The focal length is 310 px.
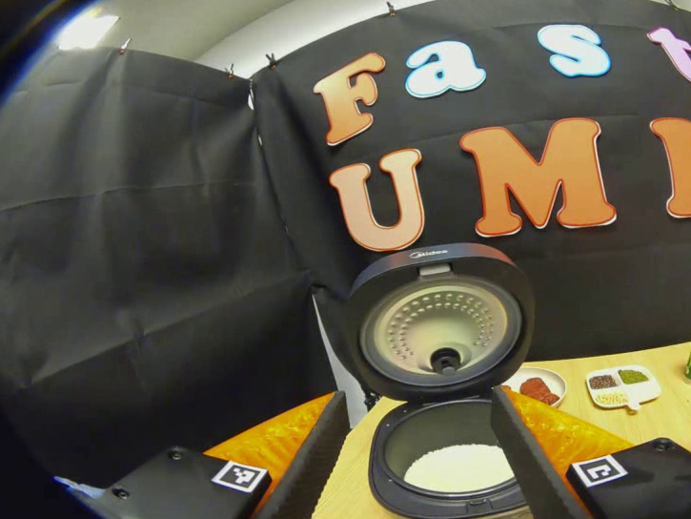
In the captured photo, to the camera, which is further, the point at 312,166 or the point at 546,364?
the point at 312,166

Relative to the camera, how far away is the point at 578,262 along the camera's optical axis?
1.812 feet

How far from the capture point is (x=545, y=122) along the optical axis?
1.775 feet

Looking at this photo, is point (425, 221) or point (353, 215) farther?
point (353, 215)

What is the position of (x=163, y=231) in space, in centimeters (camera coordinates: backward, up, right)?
(-71.7, 8.6, -49.9)

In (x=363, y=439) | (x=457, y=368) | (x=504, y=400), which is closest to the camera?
(x=504, y=400)

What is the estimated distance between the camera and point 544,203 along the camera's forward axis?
1.907 ft

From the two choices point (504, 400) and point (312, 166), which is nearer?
point (504, 400)

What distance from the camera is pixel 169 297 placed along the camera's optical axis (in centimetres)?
68.8

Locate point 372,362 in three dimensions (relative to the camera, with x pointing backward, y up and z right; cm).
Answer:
(-38.1, -15.3, 3.1)

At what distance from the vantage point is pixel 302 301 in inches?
43.62

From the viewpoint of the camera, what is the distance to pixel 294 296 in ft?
3.54

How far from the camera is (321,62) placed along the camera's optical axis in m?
0.93

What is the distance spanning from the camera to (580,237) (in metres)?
0.54

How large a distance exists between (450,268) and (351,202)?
0.70 metres

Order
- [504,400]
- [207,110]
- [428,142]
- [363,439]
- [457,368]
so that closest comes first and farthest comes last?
[504,400] → [457,368] → [363,439] → [428,142] → [207,110]

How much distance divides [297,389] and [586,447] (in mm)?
1040

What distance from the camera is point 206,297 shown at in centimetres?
78.6

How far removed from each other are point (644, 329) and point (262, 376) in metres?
1.08

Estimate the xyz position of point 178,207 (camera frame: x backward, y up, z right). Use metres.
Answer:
(-0.774, 0.166, -0.488)

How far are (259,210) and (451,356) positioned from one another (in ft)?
2.92

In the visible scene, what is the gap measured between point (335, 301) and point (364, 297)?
0.81 metres

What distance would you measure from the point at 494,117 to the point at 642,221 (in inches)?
18.48
